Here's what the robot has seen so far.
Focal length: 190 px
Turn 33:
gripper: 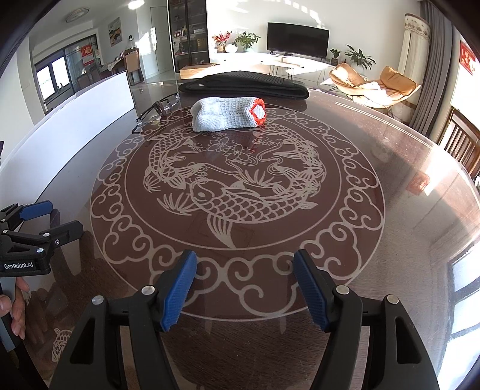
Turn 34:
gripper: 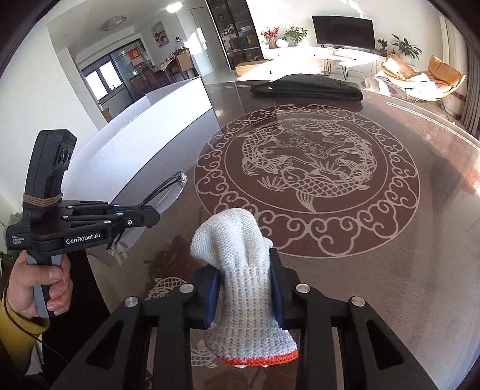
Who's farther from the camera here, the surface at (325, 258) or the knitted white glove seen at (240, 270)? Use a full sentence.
Between the surface at (325, 258) and the knitted white glove seen at (240, 270), the greater distance from the camera belongs to the surface at (325, 258).

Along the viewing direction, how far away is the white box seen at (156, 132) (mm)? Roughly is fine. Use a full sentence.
The white box seen at (156, 132) lies at roughly 357 millimetres from the camera.

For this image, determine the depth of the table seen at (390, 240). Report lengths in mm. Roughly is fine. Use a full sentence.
The table seen at (390, 240) appears at a camera distance of 144 millimetres.

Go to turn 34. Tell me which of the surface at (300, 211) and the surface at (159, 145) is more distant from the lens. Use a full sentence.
Of the surface at (300, 211) and the surface at (159, 145), the more distant from the viewpoint is the surface at (159, 145).

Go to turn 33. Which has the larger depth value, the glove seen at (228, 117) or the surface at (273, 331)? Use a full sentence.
Depth comparison of the glove seen at (228, 117) and the surface at (273, 331): the farther is the glove seen at (228, 117).

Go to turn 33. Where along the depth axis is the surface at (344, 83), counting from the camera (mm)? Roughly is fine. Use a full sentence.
The surface at (344, 83) is at a depth of 1133 millimetres.

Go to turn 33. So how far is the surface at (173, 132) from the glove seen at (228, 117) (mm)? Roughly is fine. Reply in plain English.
Straight-line distance, the surface at (173, 132) to the glove seen at (228, 117): 86 millimetres.

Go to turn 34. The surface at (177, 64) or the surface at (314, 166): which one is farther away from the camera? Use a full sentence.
Of the two, the surface at (177, 64) and the surface at (314, 166), the farther is the surface at (177, 64).

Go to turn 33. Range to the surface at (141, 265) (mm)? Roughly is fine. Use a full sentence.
From the lens, the surface at (141, 265) is about 121 millimetres away.

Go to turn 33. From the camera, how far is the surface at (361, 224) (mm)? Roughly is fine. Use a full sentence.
Along the camera's viewing axis, the surface at (361, 224) is 141 millimetres out.

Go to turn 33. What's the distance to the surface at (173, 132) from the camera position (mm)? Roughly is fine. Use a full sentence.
Relative to the camera, the surface at (173, 132) sits at a depth of 241 millimetres.

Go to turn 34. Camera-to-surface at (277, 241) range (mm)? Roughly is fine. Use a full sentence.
Judging by eye, the surface at (277, 241) is 183 millimetres from the camera.

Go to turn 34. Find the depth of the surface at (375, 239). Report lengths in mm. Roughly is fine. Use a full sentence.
In camera coordinates, the surface at (375, 239) has a depth of 150 millimetres.

